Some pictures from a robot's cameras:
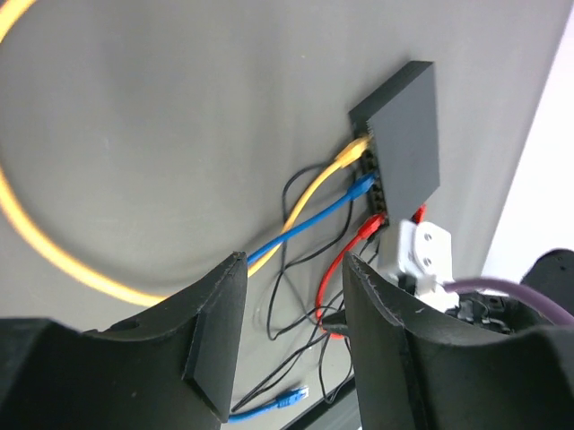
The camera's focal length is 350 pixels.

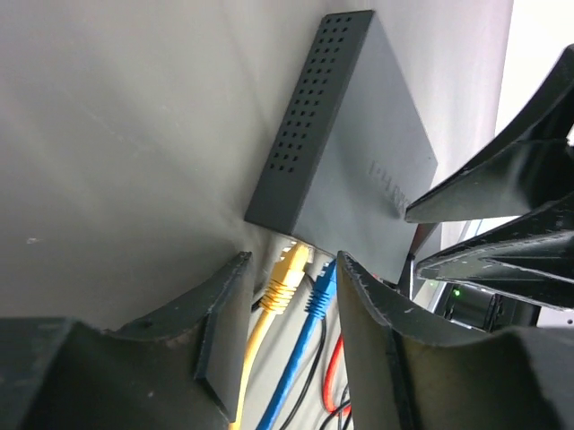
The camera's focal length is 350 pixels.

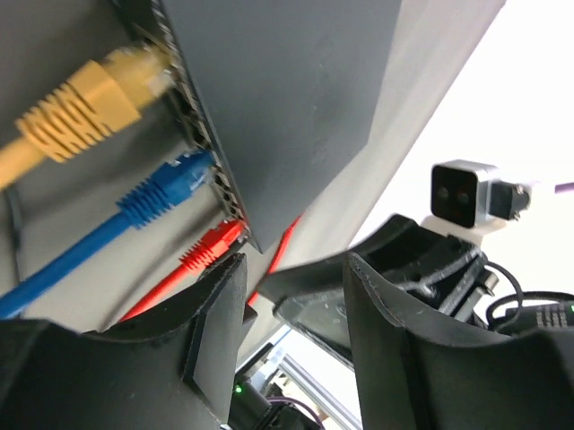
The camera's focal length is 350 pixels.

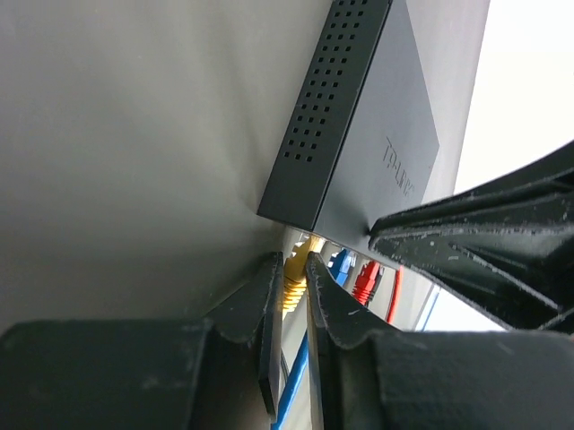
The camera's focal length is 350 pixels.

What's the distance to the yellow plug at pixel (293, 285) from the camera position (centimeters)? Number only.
15.0
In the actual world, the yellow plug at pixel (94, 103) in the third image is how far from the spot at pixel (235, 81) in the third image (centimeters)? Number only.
3.8
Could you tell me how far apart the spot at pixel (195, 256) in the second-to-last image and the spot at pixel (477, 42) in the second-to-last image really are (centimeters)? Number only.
48.8
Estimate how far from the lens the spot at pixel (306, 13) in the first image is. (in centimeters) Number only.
25.3
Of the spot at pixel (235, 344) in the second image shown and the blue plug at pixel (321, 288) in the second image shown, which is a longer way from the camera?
blue plug at pixel (321, 288) in the second image shown
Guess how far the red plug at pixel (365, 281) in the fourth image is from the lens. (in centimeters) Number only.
24.0
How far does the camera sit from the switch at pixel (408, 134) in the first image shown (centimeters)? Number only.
35.5
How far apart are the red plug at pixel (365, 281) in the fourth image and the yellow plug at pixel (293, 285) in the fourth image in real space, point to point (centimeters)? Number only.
10.5
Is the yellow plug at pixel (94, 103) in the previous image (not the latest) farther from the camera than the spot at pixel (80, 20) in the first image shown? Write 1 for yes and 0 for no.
0
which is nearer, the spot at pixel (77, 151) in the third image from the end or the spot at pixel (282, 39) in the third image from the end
spot at pixel (77, 151) in the third image from the end
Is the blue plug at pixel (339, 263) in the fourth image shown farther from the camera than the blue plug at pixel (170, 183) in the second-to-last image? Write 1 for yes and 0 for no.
1
